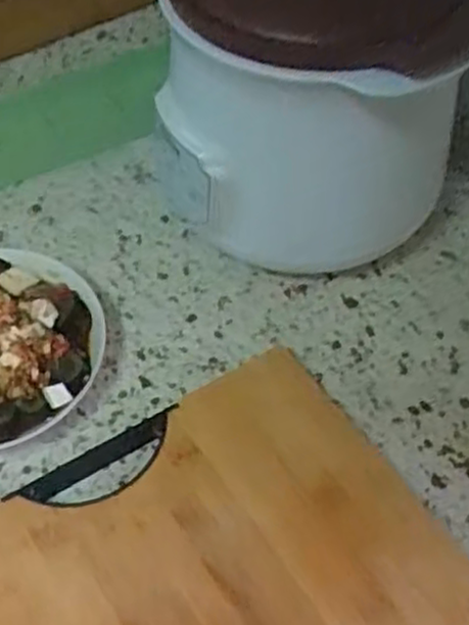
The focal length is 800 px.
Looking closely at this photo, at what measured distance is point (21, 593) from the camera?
1.470ft

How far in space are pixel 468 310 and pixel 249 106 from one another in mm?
231

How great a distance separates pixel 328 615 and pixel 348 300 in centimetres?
24.0

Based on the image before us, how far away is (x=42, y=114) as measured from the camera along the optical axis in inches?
28.20

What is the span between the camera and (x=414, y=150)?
519mm

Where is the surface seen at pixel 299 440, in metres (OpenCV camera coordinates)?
(0.040, 0.079, 0.493)

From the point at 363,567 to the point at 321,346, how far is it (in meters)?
0.171

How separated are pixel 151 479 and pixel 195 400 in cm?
6.4

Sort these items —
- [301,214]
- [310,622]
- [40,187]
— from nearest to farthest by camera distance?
1. [310,622]
2. [301,214]
3. [40,187]

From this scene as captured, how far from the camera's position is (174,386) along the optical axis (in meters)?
0.553

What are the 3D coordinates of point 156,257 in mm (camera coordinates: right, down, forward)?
(-61, -43, 628)

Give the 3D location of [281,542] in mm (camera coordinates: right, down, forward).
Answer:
(27, 133, 463)

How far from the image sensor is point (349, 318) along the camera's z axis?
23.25 inches

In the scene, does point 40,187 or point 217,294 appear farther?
point 40,187

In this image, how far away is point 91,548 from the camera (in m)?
0.453

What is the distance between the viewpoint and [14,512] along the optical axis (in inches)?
18.51

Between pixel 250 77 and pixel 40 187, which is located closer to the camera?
pixel 250 77

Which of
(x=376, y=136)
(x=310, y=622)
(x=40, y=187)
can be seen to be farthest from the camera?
(x=40, y=187)

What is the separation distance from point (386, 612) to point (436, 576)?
3.4cm

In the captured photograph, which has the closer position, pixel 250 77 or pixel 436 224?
pixel 250 77

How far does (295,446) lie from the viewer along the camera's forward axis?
0.492 metres

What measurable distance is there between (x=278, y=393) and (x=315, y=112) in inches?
6.80

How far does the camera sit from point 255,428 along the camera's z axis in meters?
0.497
